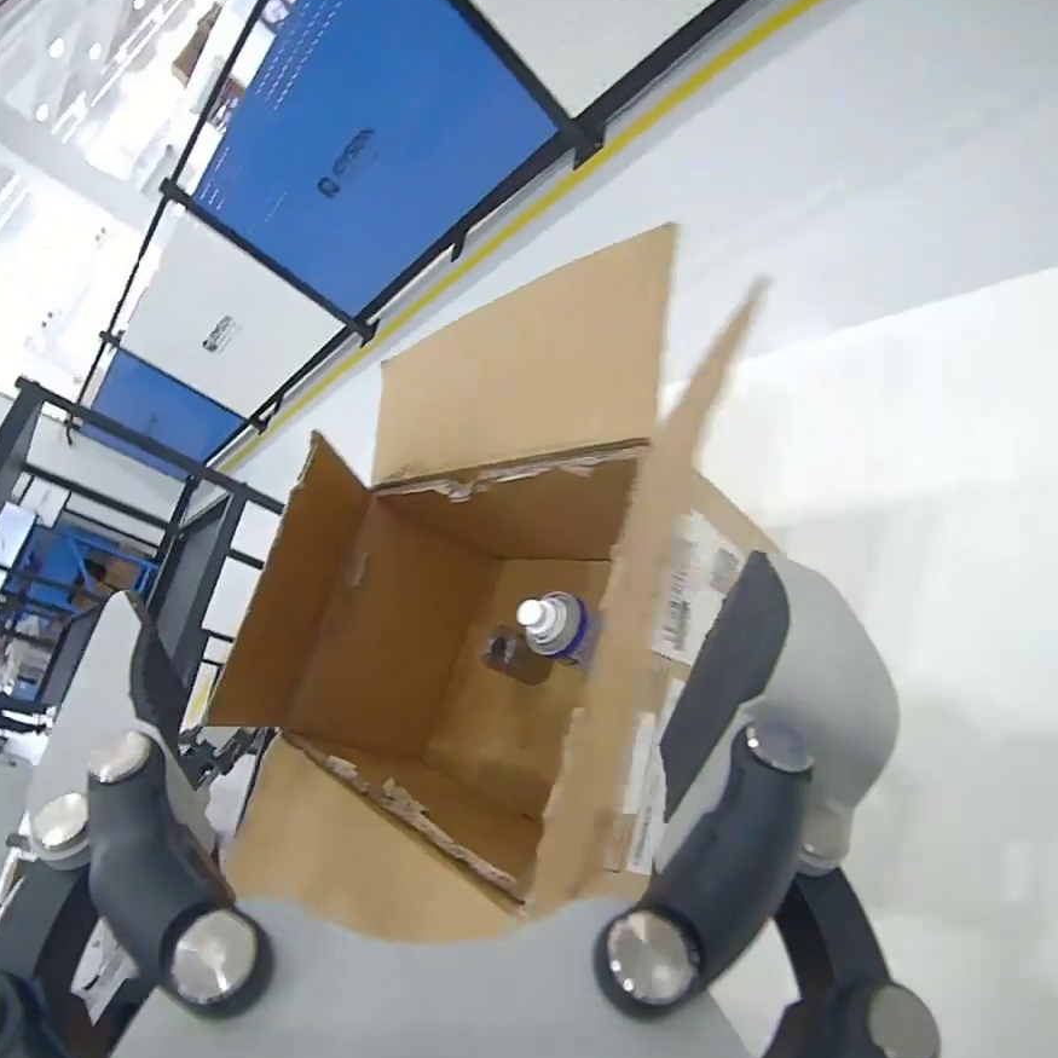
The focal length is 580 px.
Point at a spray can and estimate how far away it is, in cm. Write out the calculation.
Position in the image: (555, 624)
Endpoints: (548, 657), (562, 593)
Span in the image = √((562 − 548)² + (657 − 593)²) = 66 px
Physical span ≈ 4.9 cm
Distance from the camera = focal length × physical span ÷ span in the image = 580 × 4.9 ÷ 66 = 43.1 cm
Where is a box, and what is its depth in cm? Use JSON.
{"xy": [529, 464], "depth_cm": 38.2}
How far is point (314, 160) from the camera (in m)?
2.276
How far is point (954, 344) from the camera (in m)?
0.344
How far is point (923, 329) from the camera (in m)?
0.362
